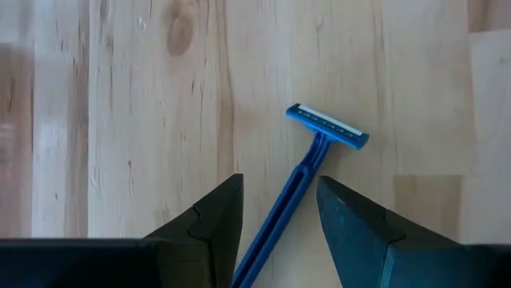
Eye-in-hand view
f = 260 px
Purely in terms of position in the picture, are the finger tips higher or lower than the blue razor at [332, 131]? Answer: lower
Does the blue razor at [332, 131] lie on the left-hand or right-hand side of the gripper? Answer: right
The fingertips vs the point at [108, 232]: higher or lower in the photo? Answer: higher
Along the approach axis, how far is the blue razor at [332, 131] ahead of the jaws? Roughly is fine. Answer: 2cm
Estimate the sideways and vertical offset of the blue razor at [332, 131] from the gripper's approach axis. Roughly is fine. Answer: right: 3cm / up: 2cm
